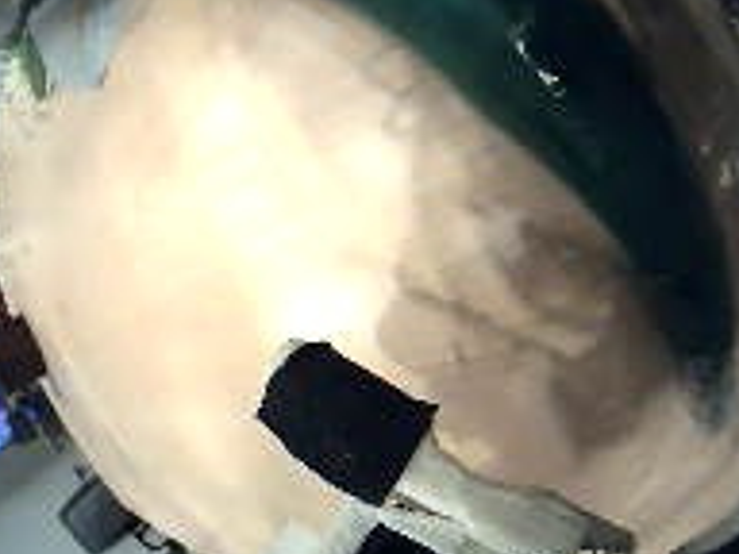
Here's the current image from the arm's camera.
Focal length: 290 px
**Question:** Pixel 132,482 or pixel 202,313: which one is nearer the camera?
**Answer:** Pixel 202,313

**Question:** the depth at pixel 140,267?
**Answer:** 10.8 cm

**Question:** Could you tell me how far apart pixel 132,482 and pixel 406,178 really are?
**Answer:** 50.0 cm

**Question:** Say the depth of pixel 406,178.
**Answer:** 7.0 cm

